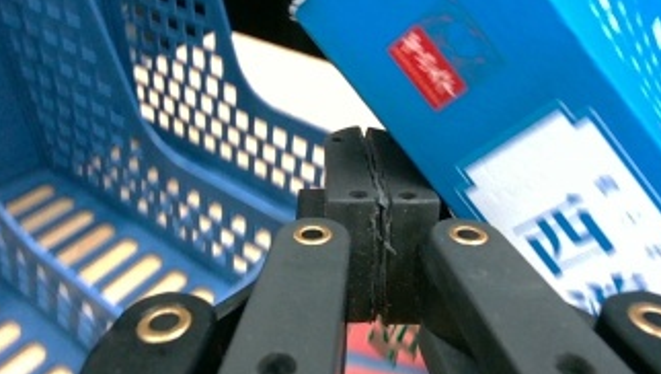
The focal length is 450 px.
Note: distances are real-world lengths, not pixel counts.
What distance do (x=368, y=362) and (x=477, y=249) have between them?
0.424 ft

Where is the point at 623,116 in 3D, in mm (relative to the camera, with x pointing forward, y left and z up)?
(84, -56, 14)

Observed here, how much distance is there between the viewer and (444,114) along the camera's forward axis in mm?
96

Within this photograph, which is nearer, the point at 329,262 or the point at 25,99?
the point at 329,262

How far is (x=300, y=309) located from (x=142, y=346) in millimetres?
20

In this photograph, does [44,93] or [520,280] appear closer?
[520,280]

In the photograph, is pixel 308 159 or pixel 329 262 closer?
pixel 329 262

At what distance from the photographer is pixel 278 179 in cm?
34.2

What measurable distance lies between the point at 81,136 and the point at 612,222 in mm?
314

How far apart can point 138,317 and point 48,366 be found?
24.0 centimetres

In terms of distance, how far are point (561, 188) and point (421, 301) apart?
3.9 centimetres

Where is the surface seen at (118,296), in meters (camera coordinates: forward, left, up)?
(0.282, 0.134, -0.069)

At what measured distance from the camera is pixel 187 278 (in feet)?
0.98

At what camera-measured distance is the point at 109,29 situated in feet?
1.16

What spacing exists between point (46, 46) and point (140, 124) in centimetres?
8.2

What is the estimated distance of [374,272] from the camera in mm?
91

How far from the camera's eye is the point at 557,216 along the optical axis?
97 mm

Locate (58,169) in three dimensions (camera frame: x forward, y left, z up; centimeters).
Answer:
(35.4, 21.6, 1.4)

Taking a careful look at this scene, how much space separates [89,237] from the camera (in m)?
0.31

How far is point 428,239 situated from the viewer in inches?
3.16

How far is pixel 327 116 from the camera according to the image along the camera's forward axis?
474mm

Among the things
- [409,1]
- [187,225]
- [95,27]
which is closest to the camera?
[409,1]

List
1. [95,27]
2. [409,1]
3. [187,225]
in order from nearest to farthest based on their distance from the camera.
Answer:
1. [409,1]
2. [95,27]
3. [187,225]
